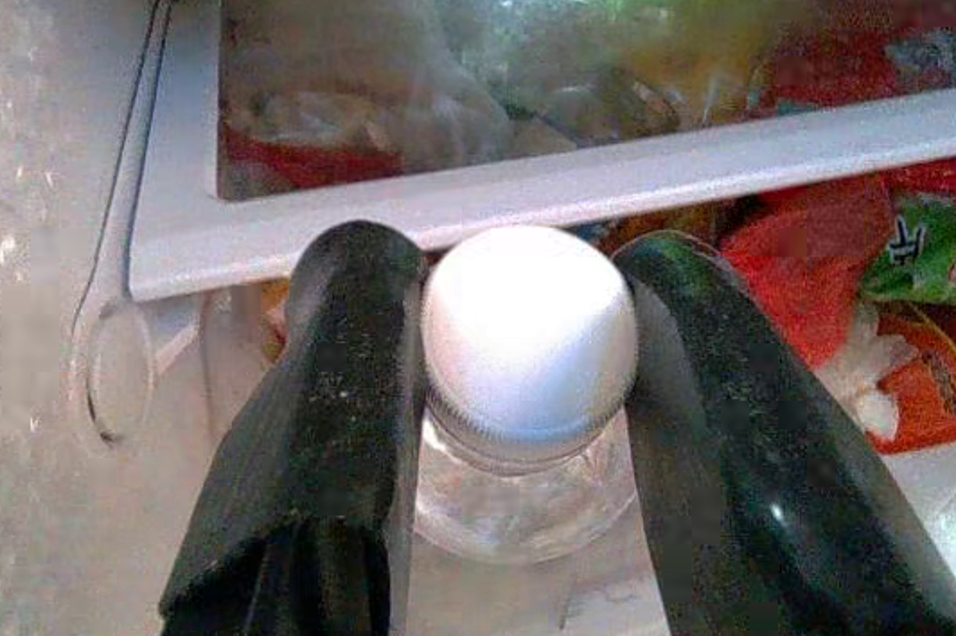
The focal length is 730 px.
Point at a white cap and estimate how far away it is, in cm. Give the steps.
Position in the image: (527, 309)
Edge pixels: (529, 227), (529, 464)
Size in pixels = 464 − 227 = 237 px
Real size ≈ 2.8 cm
Distance from the camera = focal length × real size / size in pixels = 730 × 2.8 / 237 = 8.6 cm
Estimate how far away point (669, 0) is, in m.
0.456
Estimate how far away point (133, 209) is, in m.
0.246
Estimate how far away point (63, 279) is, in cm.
18.6
